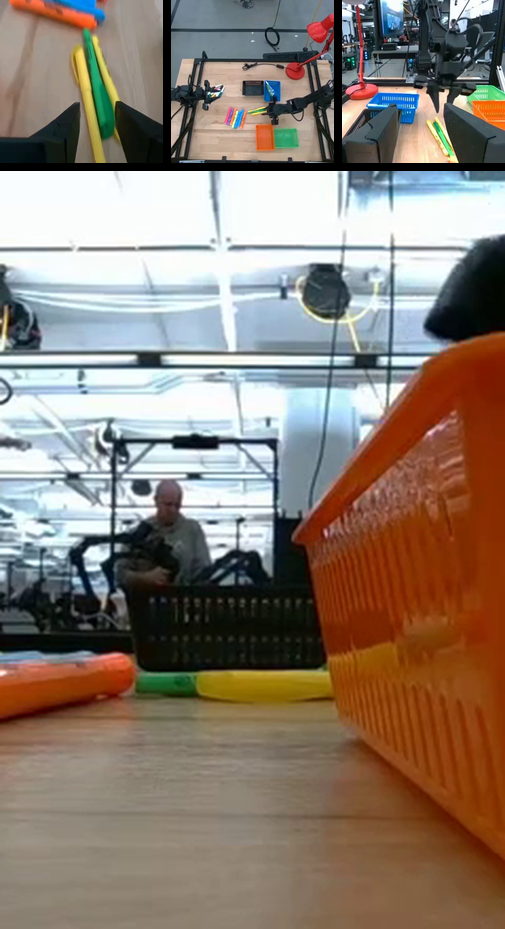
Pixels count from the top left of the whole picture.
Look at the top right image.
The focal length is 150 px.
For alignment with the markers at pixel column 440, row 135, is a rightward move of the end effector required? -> Yes
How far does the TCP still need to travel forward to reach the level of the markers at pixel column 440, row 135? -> 20.9 centimetres
